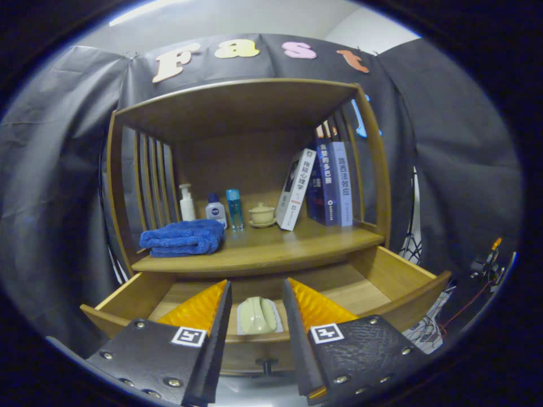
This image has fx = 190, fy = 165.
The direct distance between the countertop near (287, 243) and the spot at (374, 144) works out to 31.1 cm.
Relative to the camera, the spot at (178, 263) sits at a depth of 31.5 cm.
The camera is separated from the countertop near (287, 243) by 39.3 cm.
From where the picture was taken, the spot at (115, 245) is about 57.2 cm away.
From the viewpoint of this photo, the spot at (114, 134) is 25.2 cm away.
